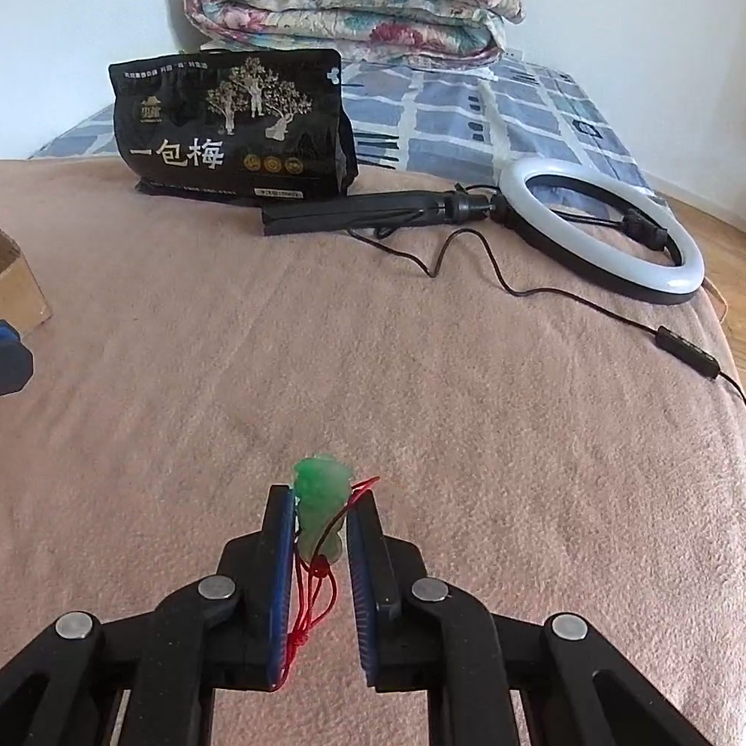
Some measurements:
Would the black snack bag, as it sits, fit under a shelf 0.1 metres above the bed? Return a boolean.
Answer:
false
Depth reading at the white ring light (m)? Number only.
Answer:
0.33
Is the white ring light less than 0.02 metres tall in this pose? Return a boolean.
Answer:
false
